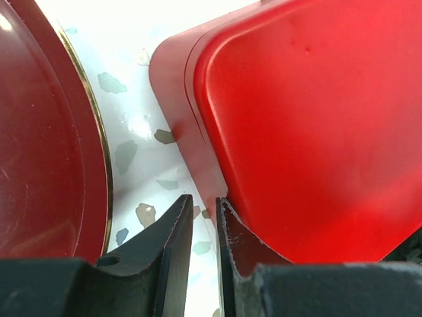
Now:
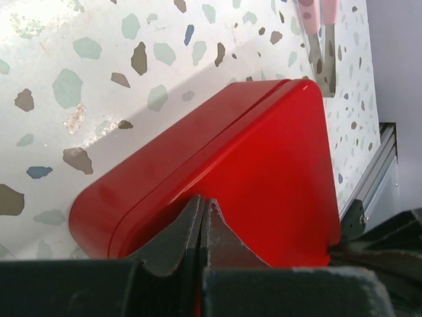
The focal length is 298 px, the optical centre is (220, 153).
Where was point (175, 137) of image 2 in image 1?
out of view
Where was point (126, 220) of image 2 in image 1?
moved
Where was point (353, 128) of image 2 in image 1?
out of view
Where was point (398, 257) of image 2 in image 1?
out of view
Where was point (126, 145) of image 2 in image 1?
out of view
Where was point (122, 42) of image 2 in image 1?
out of view
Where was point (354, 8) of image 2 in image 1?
out of view
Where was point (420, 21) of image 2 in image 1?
out of view
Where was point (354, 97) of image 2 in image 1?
out of view
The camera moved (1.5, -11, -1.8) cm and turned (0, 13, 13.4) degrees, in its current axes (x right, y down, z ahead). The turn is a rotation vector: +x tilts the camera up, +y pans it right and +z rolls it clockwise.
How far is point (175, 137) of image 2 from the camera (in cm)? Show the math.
Same point in image 1: out of view, so can't triangulate
Estimated depth ≈ 19.5 cm
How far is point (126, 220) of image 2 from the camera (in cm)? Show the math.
Same point in image 1: it moved, so can't triangulate
Estimated depth ≈ 13.5 cm
